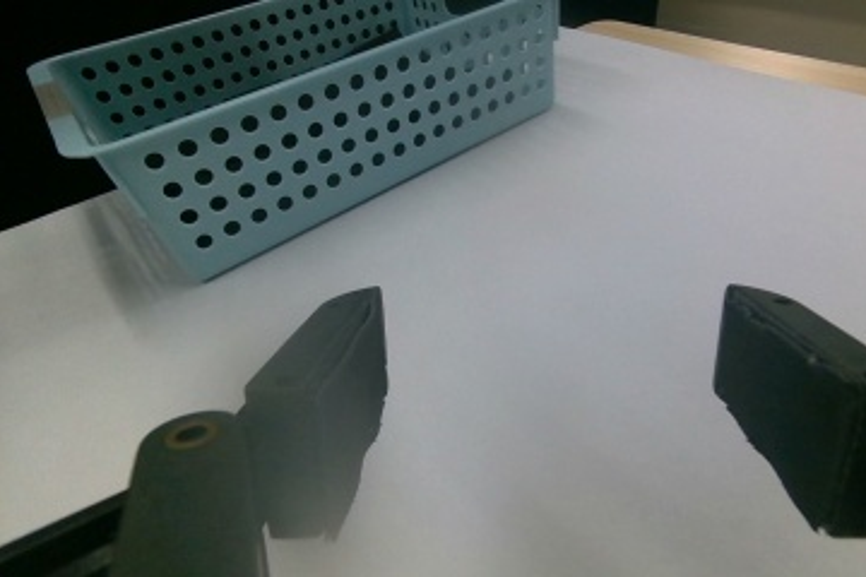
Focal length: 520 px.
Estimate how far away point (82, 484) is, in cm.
19.5
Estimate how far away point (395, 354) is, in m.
0.226
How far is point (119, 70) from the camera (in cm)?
36.5
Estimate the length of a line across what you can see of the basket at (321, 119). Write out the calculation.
Physical size ≈ 26.4 cm
Edges: (110, 174), (551, 55)
Apparent size = sqrt((551 - 110)^2 + (174 - 55)^2) = 457 px
